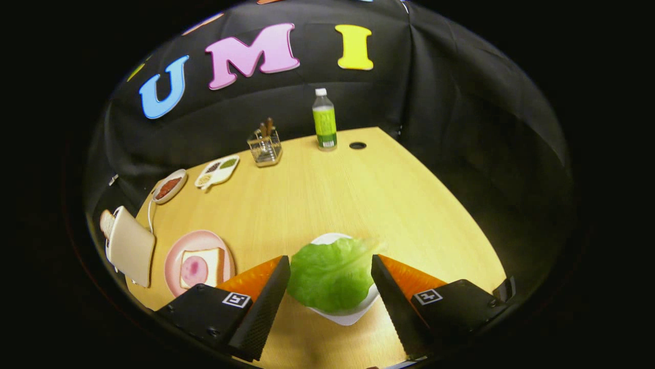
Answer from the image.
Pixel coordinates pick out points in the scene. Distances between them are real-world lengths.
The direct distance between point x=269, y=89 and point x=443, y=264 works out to 78.0 centimeters.
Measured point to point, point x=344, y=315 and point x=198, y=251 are 28.3 centimeters apart.
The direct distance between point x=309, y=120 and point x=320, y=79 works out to 21.4 centimeters.
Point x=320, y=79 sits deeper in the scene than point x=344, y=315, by 36.6 centimeters.
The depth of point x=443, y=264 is 19.8 centimeters.
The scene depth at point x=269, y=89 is 50.4 centimeters.
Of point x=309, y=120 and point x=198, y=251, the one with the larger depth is point x=309, y=120.
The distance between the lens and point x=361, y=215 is 30.3 centimeters.
